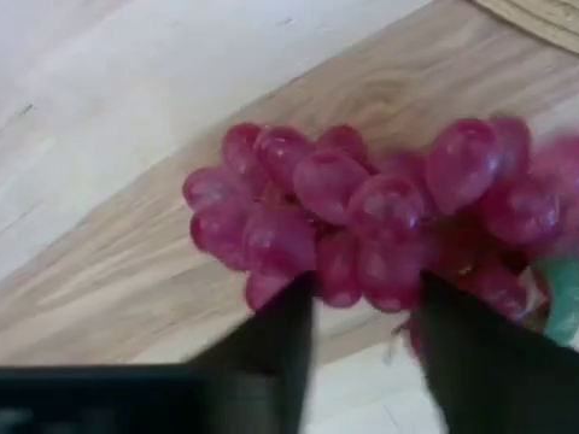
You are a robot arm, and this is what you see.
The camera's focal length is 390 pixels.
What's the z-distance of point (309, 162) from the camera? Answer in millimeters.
99 mm

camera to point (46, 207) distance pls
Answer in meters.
0.152 m

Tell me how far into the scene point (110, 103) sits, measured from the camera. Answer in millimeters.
136 mm

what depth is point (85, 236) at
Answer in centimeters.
15.4 cm

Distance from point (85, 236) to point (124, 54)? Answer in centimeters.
6.8 cm

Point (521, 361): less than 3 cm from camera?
No

